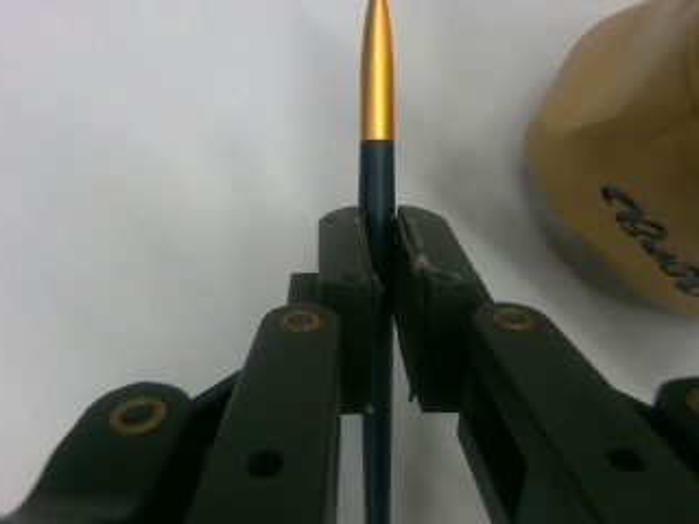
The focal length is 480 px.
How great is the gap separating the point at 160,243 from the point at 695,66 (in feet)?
0.407

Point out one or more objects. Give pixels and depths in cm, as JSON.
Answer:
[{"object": "tan brush-holder cup", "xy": [684, 164], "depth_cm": 8.0}, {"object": "brush", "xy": [376, 121], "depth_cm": 10.3}]

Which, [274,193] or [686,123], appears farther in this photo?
[274,193]

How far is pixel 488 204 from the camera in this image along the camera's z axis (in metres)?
0.132

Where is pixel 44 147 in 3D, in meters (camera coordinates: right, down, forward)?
(-0.088, -0.033, 0.135)

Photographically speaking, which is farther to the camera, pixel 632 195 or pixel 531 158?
pixel 531 158

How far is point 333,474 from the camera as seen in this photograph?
0.054 m

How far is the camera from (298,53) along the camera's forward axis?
0.446 feet

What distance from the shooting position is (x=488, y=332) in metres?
0.072

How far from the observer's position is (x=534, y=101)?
134mm

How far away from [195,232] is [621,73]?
0.108 metres

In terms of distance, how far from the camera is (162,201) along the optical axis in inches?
5.25

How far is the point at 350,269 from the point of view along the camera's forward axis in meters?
0.084

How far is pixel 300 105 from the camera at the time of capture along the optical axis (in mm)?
135

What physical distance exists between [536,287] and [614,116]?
0.053 meters

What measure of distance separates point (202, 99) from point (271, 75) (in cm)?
2.1

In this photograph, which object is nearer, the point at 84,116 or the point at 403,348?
the point at 403,348

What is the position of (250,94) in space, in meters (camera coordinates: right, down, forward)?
(-0.028, -0.048, 0.135)
